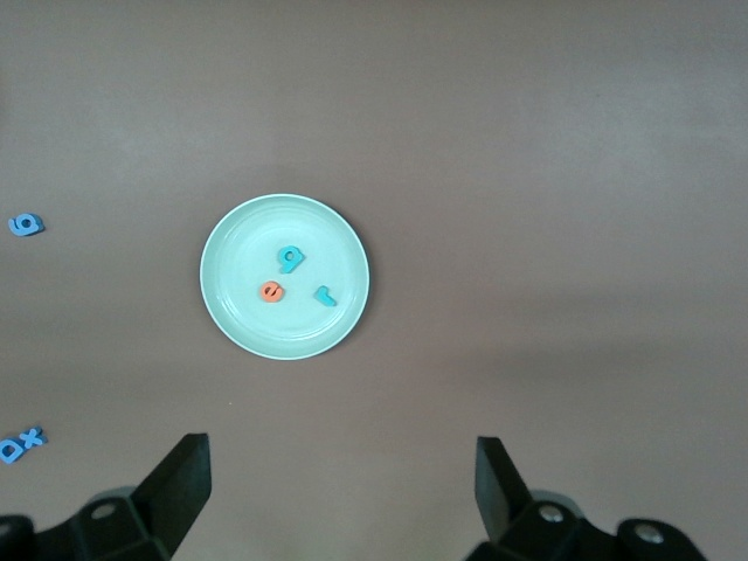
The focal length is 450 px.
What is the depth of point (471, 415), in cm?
58.8
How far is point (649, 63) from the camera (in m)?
0.51
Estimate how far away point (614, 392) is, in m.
0.58
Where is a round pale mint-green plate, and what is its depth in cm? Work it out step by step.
Pixel: (295, 327)
Opposite edges: (200, 276), (368, 276)
Span in pixels = 368 − 200 = 168 px
True span ≈ 19.9 cm
Distance from the camera = focal length × true span / span in pixels = 450 × 19.9 / 168 = 53.3 cm
